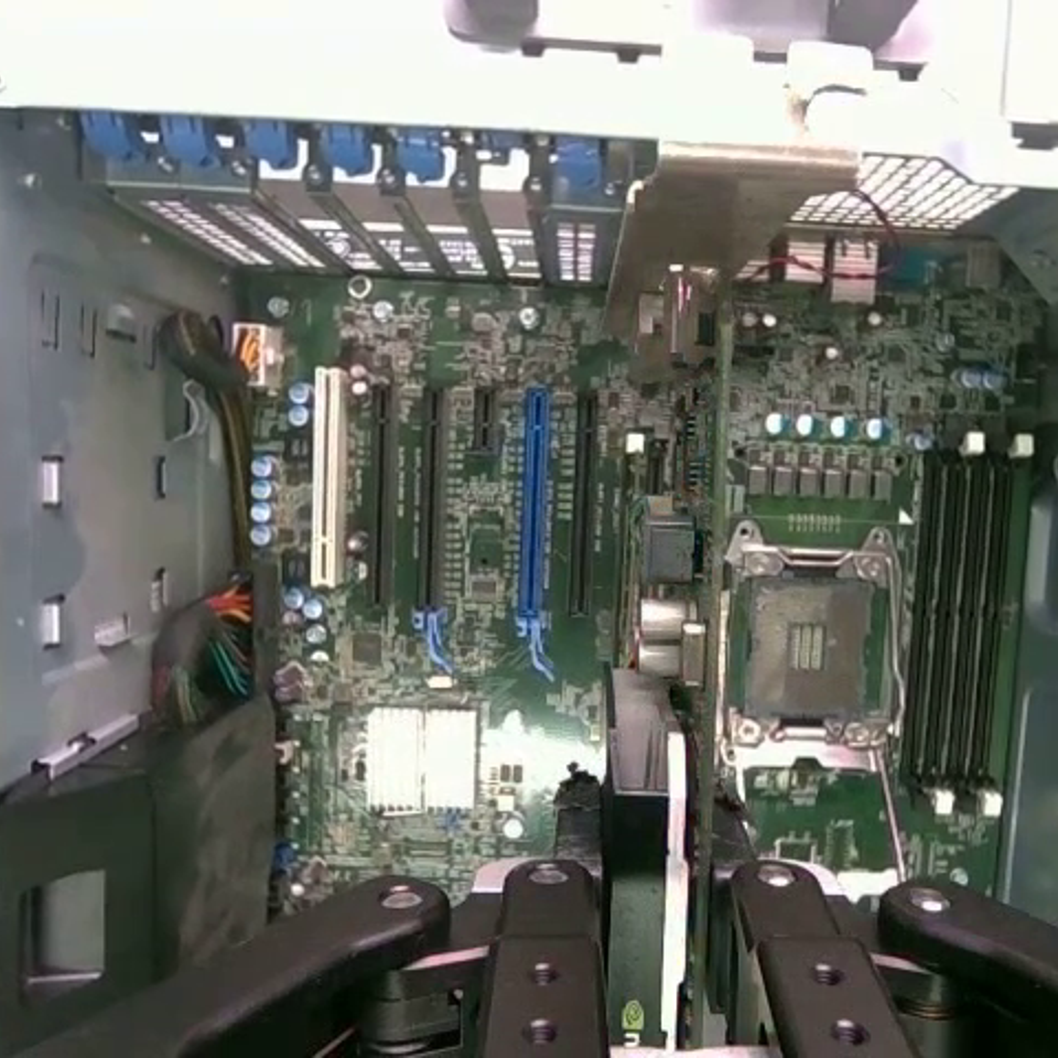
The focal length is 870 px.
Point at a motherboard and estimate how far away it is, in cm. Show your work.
Location: (779, 527)
Endpoints: (283, 594), (1017, 594)
Size in the image = 1017 - 283 = 734 px
True size ≈ 30.3 cm
Distance = focal length · true size / size in the image = 870 · 30.3 / 734 = 35.9 cm
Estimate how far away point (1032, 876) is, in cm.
34.8
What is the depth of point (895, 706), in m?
0.36
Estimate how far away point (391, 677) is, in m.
0.36
